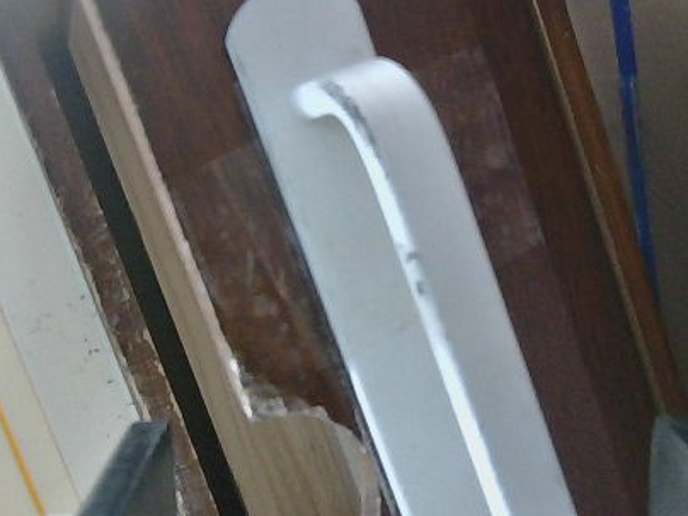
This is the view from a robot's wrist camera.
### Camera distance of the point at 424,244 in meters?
Somewhere near 0.130 meters.

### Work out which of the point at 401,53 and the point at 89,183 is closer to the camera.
The point at 401,53, it seems.

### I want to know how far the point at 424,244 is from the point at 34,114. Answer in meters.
I'd say 0.169 meters.

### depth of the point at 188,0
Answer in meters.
About 0.149 meters.

